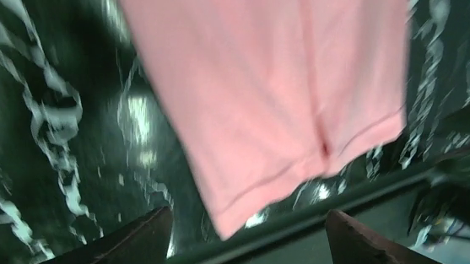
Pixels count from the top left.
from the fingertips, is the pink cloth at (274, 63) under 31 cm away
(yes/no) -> yes
